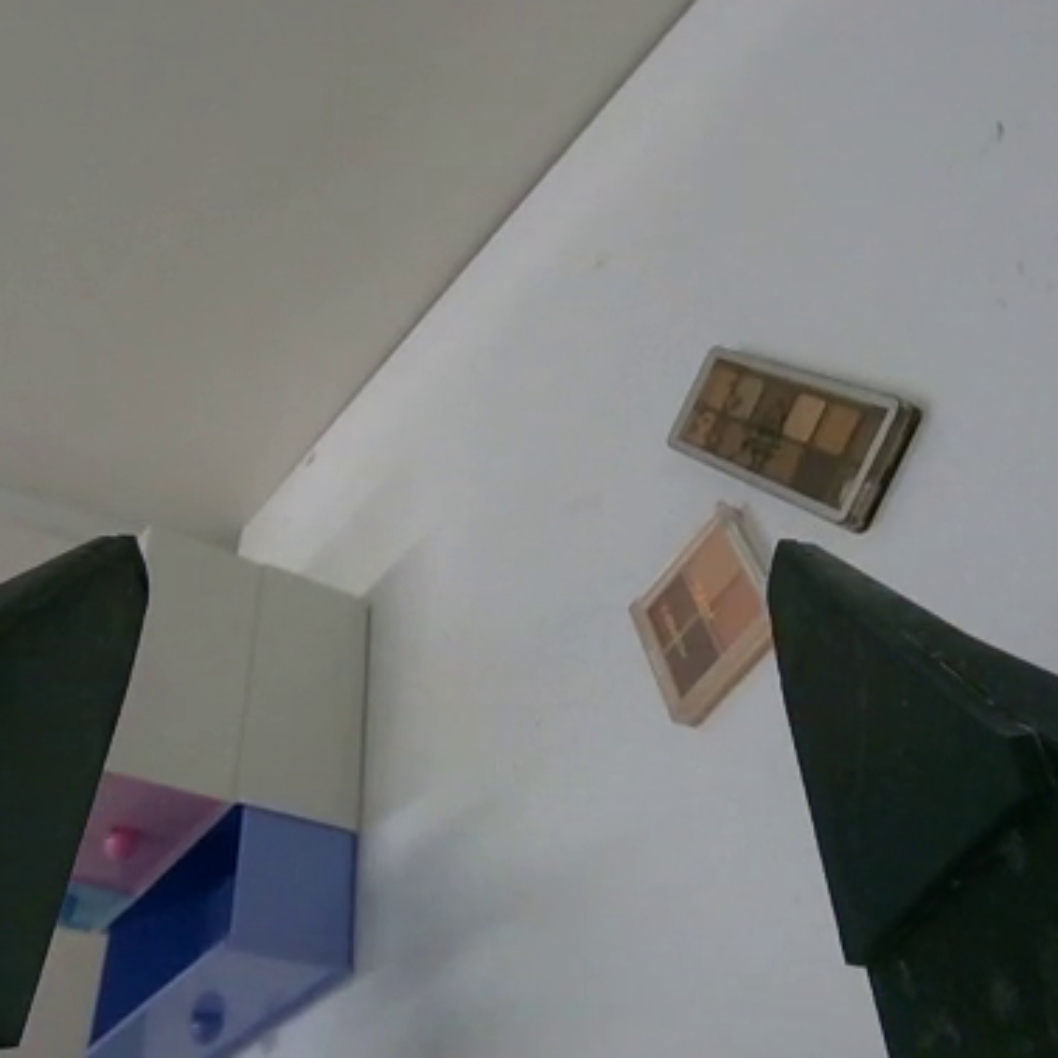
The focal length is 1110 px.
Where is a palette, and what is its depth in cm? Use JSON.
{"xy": [820, 442], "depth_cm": 42.9}
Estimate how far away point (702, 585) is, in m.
0.459
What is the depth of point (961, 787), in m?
0.086
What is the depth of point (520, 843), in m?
0.507
